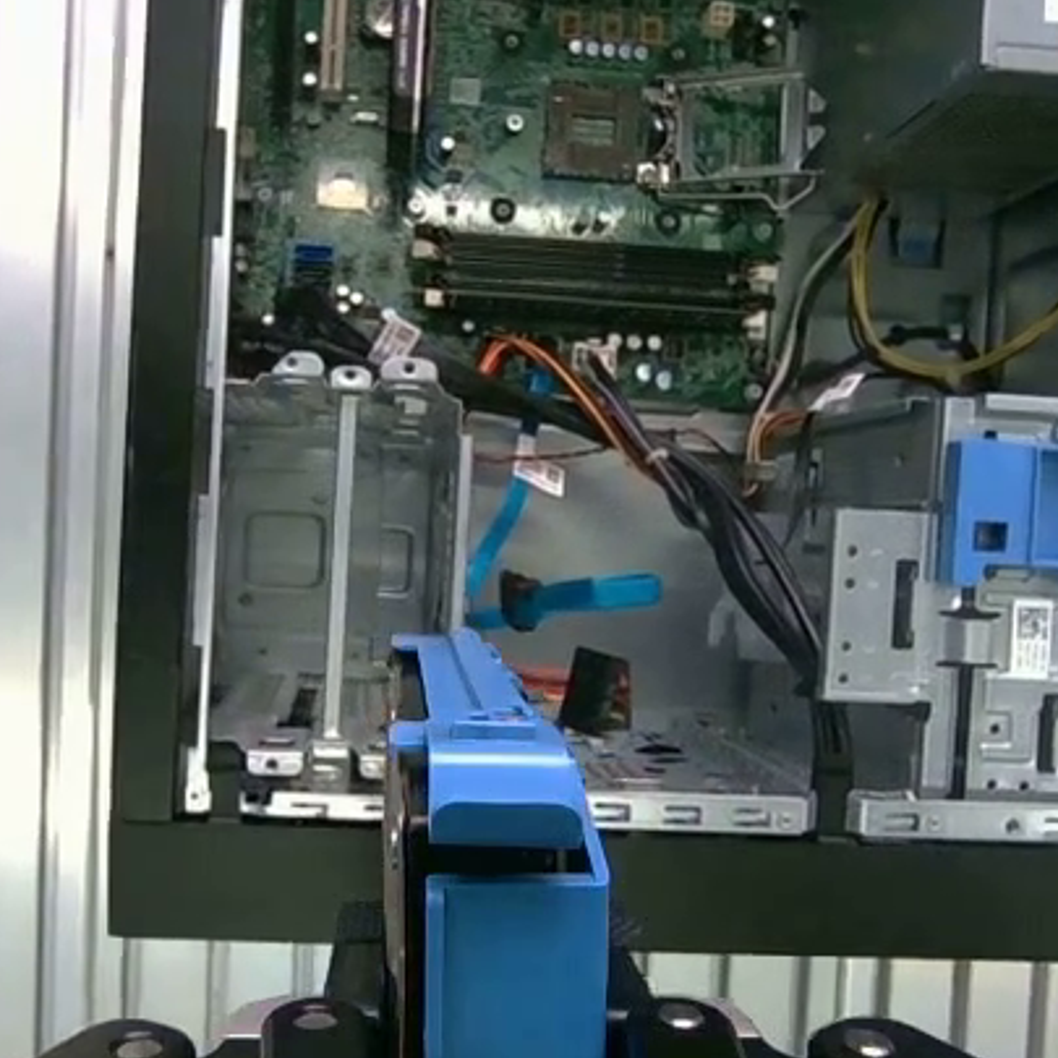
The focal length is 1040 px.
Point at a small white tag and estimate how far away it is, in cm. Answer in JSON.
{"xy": [1030, 615], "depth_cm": 32.7}
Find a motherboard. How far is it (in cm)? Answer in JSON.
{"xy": [526, 121], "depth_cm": 46.0}
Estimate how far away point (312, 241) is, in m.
0.455
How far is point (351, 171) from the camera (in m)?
0.456
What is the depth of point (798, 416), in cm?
44.2
